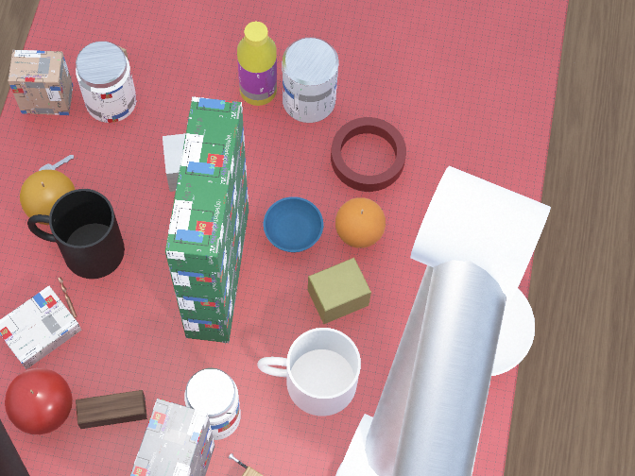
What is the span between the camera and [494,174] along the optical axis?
5.386 ft

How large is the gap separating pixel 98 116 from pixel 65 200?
0.18 metres

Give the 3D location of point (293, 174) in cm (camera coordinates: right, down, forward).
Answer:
(-3.3, -8.7, 163.4)

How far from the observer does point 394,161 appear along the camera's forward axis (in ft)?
5.31

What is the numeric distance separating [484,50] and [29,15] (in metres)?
1.24

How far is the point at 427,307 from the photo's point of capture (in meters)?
0.97

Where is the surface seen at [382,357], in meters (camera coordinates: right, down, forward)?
(0.082, 0.152, 1.537)

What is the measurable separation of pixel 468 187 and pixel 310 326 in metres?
0.63

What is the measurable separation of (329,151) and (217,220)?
39.9 cm

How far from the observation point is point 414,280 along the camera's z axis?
157.8cm

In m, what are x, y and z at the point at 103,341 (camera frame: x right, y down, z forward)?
(-0.274, 0.132, 1.535)

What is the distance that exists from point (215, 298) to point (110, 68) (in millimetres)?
375

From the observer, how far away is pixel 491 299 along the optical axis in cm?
94.5

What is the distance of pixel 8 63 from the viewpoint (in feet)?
8.31

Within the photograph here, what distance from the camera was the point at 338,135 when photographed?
5.353ft

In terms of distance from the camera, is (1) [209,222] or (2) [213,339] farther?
(2) [213,339]

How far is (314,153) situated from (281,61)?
0.15 meters

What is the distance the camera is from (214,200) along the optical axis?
129.1 centimetres

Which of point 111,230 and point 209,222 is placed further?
point 111,230

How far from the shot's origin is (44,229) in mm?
1593
